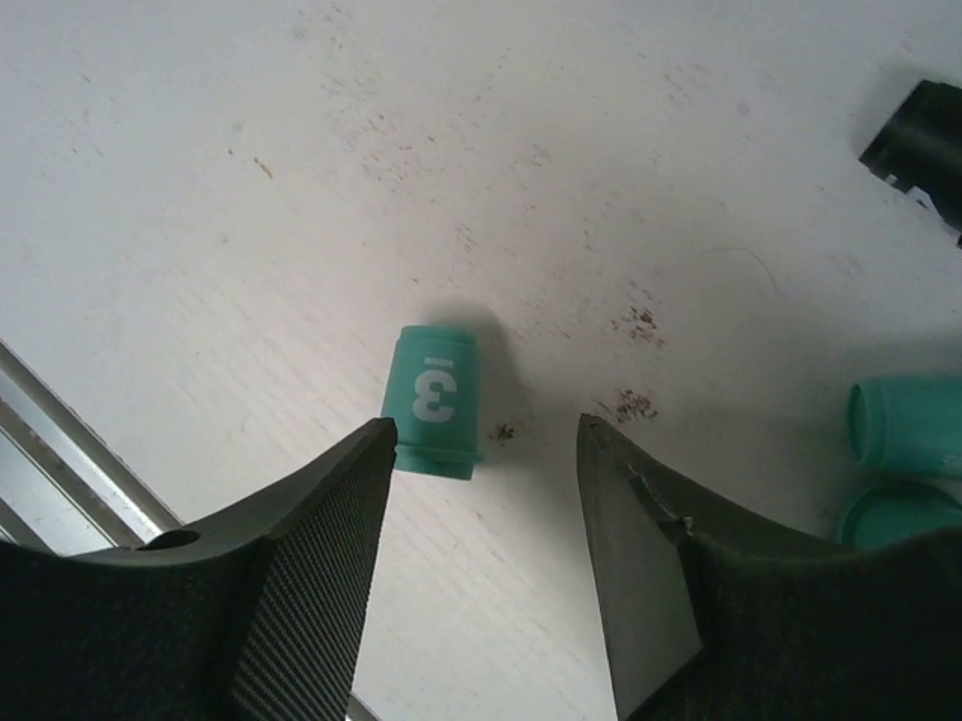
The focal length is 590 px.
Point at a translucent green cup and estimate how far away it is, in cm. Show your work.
Pixel: (432, 382)
Edges: (429, 326), (431, 473)
Apparent size = sqrt((431 - 429)^2 + (473 - 326)^2) = 147 px
True size: about 4.2 cm
Distance = focal length * true size / apparent size = 590 * 4.2 / 147 = 16.9 cm
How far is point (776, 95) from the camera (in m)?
0.177
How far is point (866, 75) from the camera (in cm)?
17.3
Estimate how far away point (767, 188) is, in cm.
17.9
